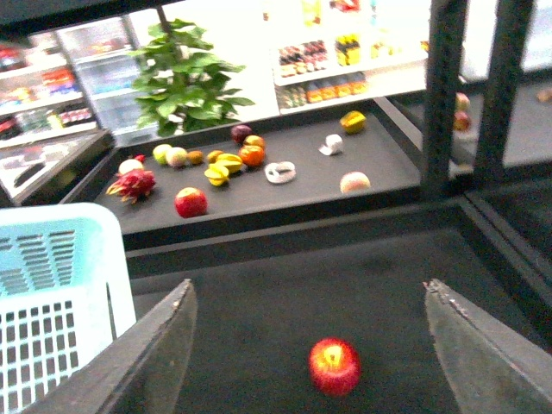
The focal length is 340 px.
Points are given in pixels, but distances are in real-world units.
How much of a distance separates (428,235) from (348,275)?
0.703 feet

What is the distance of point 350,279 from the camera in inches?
28.04

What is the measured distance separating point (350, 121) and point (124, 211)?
2.776 feet

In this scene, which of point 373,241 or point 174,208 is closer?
point 373,241

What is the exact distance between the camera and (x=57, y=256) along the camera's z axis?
42.2 centimetres

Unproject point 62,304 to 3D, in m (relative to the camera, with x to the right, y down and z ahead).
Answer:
(-0.296, 0.130, 0.471)

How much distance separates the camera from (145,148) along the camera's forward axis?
1.47m

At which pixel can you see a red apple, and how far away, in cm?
[335,364], 50.6 cm

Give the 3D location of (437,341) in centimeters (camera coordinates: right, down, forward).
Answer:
(4.3, 3.5, 9.2)

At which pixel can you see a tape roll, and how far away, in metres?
(279,173), 1.099 metres

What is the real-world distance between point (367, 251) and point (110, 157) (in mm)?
1126

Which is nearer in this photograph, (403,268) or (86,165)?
(403,268)

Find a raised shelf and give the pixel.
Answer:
(303, 195)

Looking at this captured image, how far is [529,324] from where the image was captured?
562 mm

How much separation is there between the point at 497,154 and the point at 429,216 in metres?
0.20

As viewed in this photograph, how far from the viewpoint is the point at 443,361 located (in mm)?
87

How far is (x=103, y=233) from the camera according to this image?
0.39m

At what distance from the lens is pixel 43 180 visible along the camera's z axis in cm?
111.0

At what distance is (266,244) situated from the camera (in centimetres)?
79.5
